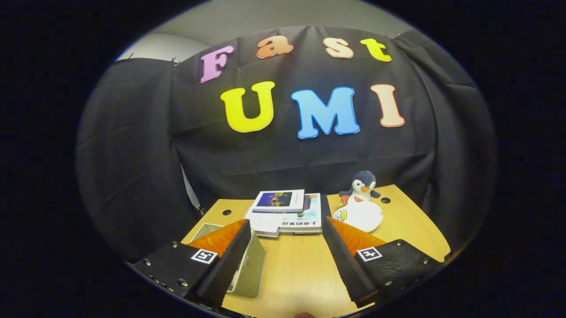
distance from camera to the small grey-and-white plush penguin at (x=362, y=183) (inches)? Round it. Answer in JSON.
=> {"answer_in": 19}
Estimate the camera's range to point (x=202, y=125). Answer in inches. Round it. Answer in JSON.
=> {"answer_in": 27}
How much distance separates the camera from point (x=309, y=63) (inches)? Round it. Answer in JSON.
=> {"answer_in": 22}
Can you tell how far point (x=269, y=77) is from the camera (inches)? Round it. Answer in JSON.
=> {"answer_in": 23}
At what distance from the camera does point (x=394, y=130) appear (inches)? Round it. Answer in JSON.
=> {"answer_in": 23}
